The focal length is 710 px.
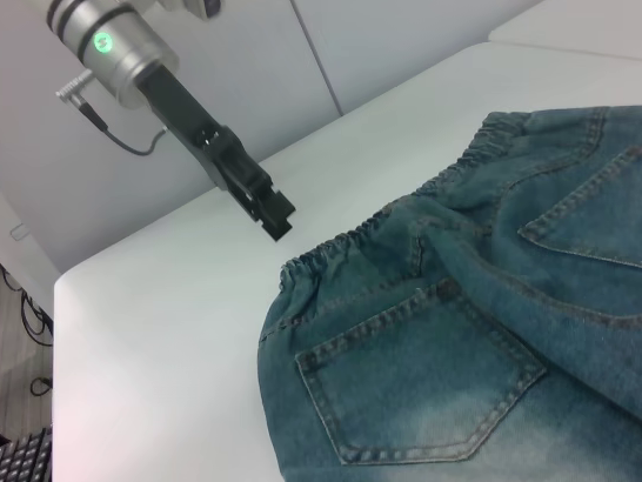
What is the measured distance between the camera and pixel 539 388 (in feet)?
1.275

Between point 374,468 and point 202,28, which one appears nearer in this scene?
point 374,468

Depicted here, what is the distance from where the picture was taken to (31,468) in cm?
54.2

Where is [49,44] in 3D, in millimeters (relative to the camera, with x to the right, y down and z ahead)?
(-292, -212, 769)

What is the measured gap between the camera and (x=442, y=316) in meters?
0.476

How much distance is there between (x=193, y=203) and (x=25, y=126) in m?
0.209

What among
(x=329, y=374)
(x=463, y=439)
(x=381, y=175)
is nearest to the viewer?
(x=463, y=439)

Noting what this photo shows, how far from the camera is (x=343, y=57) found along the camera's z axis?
35.48 inches

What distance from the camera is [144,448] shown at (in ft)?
1.620

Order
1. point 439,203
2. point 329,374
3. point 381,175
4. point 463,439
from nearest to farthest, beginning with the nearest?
point 463,439
point 329,374
point 439,203
point 381,175

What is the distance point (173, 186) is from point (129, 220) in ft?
0.224

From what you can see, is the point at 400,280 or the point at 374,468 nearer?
the point at 374,468

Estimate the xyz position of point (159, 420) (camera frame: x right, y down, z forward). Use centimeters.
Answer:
(-11.7, 12.9, 51.5)

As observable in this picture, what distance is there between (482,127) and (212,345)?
0.323 meters

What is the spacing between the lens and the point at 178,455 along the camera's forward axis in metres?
0.472

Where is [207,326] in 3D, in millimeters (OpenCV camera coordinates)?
(-96, 72, 602)

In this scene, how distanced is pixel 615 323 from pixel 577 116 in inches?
10.55

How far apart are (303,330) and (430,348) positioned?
0.365ft

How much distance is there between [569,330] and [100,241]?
628 mm

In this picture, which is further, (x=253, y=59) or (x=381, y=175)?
(x=253, y=59)

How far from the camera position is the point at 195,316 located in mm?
625

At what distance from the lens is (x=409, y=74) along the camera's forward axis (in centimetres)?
94.1

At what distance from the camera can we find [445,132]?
74.0 centimetres
